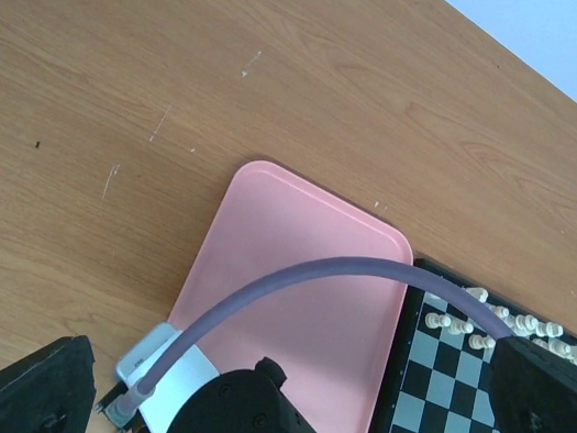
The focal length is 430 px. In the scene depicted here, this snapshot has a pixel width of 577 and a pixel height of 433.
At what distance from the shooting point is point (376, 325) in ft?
1.50

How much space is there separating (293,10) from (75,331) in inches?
16.27

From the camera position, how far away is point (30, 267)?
1.150ft

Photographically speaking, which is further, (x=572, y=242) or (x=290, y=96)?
(x=572, y=242)

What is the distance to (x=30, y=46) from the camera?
38.4 cm

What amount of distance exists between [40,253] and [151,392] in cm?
19.0

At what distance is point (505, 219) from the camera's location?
561mm

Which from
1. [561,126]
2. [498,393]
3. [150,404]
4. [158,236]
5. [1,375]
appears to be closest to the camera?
[1,375]

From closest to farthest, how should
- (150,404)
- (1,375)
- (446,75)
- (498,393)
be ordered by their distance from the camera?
1. (1,375)
2. (498,393)
3. (150,404)
4. (446,75)

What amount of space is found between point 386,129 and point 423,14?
196 mm

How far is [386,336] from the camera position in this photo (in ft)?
1.50

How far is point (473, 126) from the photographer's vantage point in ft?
1.88

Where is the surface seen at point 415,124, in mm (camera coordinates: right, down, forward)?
(160, -115, 537)

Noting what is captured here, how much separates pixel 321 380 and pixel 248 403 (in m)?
0.27

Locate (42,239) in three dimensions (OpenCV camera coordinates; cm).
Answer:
(-20.6, 1.9, 35.8)

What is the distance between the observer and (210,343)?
0.39m

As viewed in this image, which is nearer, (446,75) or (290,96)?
(290,96)

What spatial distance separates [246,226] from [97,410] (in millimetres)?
201

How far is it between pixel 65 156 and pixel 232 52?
20.4 cm

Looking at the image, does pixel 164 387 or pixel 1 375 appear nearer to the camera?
pixel 1 375

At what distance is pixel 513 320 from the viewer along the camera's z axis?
502 millimetres

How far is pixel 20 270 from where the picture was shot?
34.7cm

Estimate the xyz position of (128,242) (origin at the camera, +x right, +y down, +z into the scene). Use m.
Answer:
(-0.143, 0.023, 0.383)
